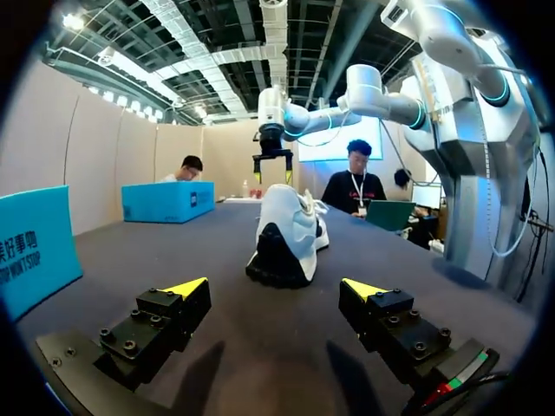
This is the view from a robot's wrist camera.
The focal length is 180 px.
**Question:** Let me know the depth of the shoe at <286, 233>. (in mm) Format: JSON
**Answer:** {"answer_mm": 209}

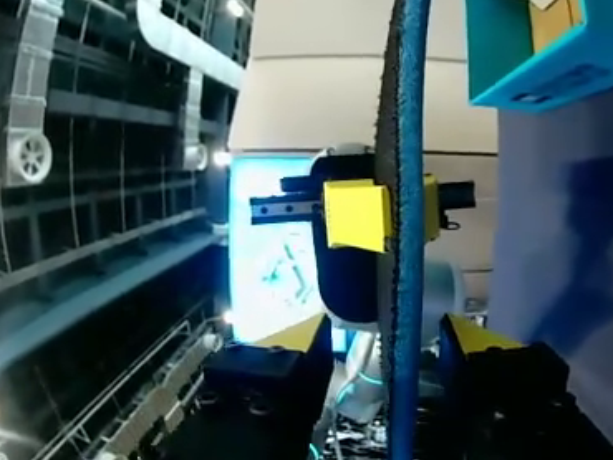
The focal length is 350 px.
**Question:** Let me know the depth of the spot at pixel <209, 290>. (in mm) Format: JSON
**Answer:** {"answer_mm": 6551}

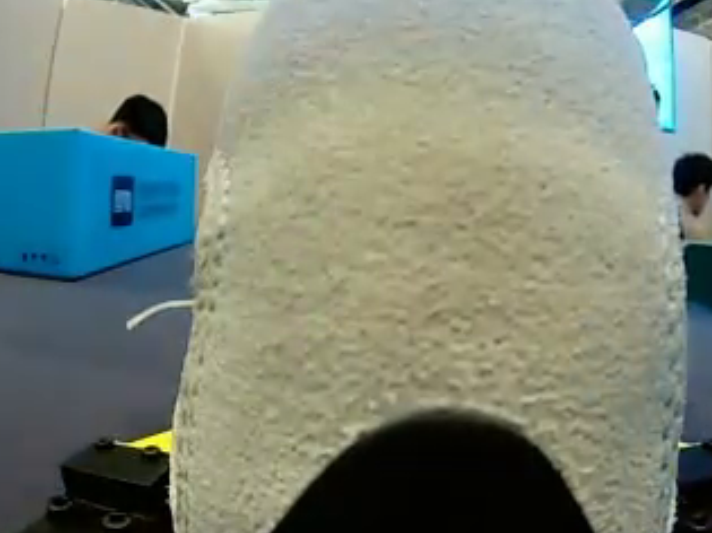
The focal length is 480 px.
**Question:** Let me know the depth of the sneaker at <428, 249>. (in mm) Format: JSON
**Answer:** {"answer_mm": 44}

